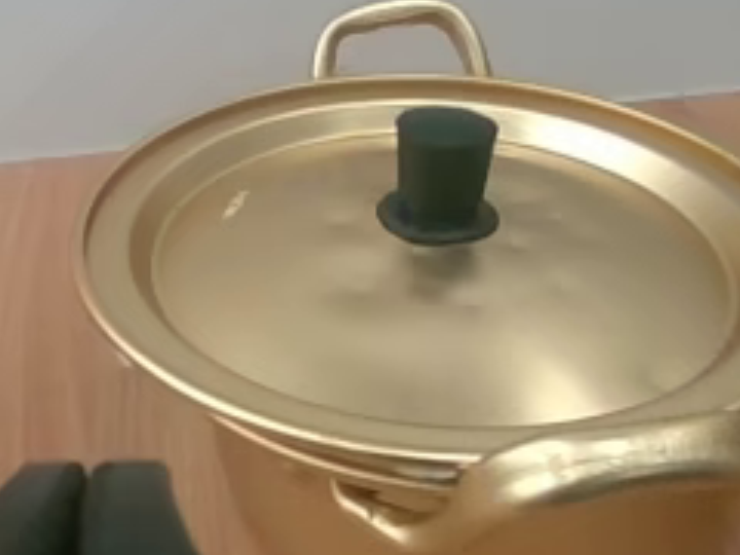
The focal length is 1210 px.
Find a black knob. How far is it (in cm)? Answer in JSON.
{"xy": [445, 146], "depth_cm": 26.5}
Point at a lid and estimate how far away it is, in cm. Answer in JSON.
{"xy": [405, 269], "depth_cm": 26.7}
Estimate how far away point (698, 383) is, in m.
0.239
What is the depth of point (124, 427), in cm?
35.1
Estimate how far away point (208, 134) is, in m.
0.332
